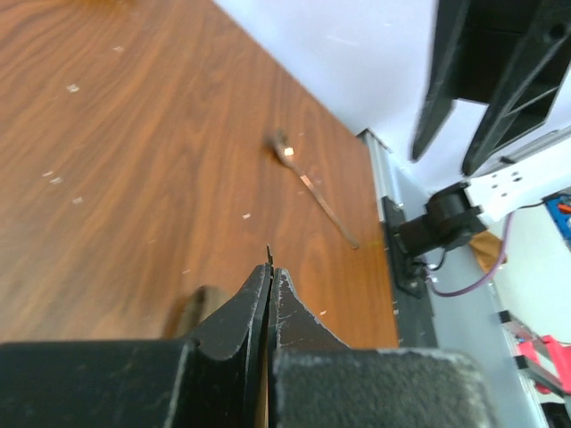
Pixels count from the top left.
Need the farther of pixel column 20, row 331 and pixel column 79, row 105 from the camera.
pixel column 79, row 105
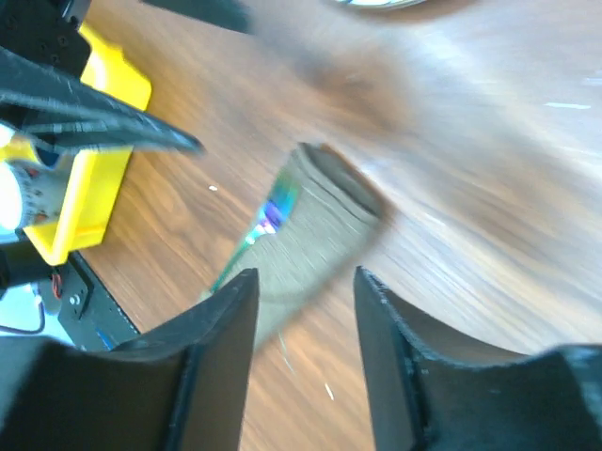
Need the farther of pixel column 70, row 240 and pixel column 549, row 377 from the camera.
pixel column 70, row 240
